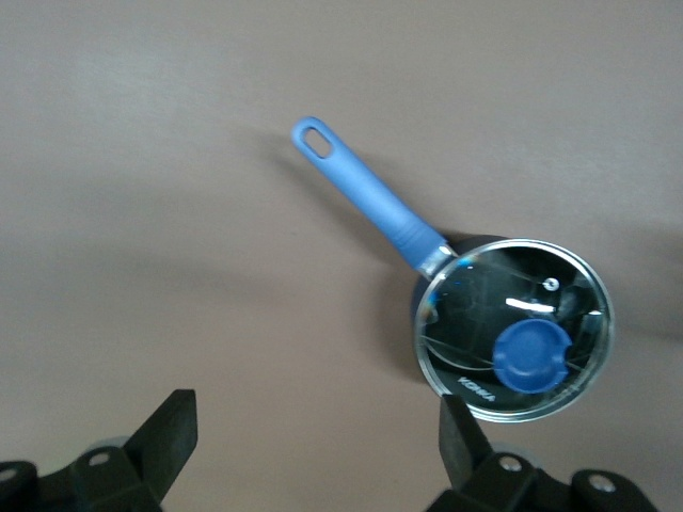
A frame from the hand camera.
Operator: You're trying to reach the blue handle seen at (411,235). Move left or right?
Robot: right
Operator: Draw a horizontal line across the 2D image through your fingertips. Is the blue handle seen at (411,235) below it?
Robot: no
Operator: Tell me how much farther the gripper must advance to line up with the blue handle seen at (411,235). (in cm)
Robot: 19 cm
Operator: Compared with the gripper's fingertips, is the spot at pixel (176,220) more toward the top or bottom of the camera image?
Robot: top
